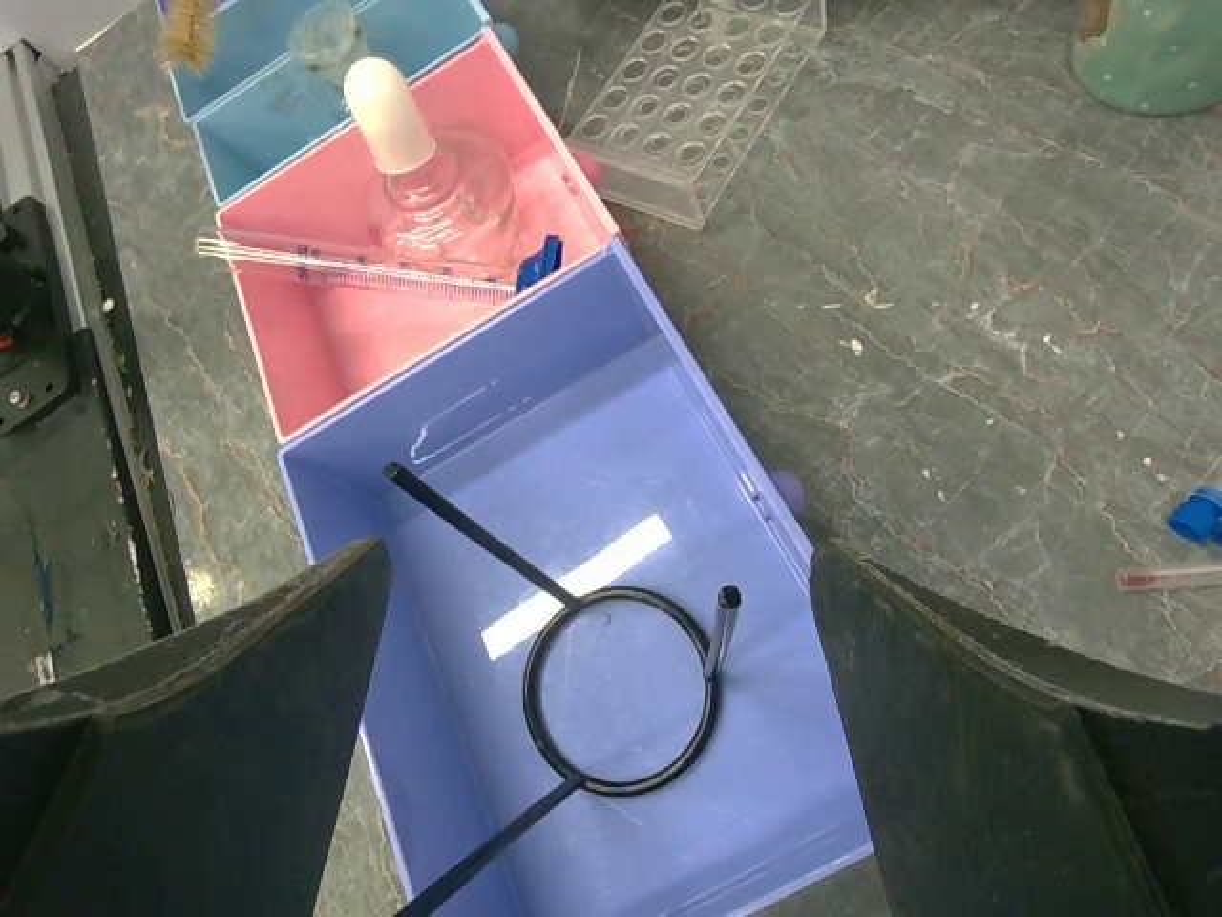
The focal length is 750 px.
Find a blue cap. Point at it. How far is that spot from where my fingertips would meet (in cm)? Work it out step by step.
Where the fingertips would meet: at (598, 565), depth ≈ 14.9 cm
Blue cap: at (1194, 520), depth ≈ 25.9 cm
Ahead = object depth − fingertip depth = 25.9 − 14.9 = 11.0 cm
Right of the fingertips ≈ 20.8 cm
Down from the fingertips ≈ 0.0 cm
Distance = √(ahead² + right² + down²) = √(11.0² + 20.8² + 0.0²) = 23.5 cm
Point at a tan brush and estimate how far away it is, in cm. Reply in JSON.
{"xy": [188, 33], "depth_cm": 40.3}
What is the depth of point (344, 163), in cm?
37.9
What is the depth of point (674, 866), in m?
0.28
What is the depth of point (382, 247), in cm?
36.4
